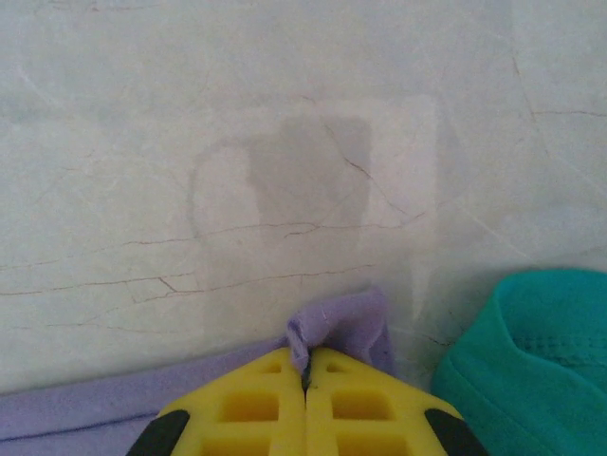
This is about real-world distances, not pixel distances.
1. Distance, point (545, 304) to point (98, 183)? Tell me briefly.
About 4.4 inches.
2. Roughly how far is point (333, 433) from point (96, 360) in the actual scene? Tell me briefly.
Around 2.7 inches.
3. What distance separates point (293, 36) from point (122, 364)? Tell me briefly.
Approximately 3.6 inches.
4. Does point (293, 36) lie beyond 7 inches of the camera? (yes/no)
No.
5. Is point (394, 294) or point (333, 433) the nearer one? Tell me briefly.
Looks like point (333, 433).
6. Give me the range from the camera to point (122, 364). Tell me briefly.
About 3.8 inches.
